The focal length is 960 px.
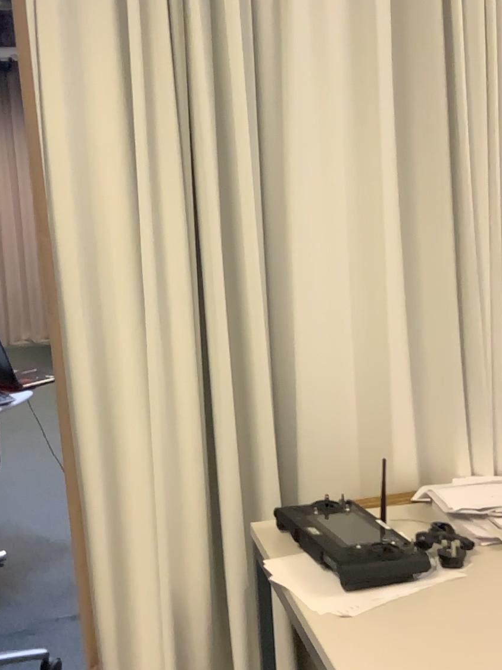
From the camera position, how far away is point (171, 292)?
2.05 meters

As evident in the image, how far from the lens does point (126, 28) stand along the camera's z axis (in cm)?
196

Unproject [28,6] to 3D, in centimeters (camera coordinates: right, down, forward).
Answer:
(-45, -67, 191)

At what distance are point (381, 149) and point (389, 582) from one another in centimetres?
98

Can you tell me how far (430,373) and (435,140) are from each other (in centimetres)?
54

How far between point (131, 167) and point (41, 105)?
222 mm

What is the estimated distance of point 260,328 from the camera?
2141mm

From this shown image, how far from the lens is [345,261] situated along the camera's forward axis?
2164 mm

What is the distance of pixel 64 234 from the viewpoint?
6.58 ft

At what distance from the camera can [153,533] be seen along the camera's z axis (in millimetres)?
2146

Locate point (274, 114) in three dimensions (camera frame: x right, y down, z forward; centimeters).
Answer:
(5, -48, 207)

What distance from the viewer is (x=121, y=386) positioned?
2087 millimetres

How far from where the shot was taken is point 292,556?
5.90 feet

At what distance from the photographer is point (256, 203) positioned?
6.88 ft

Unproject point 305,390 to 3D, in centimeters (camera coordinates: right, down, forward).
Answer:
(12, 13, 218)
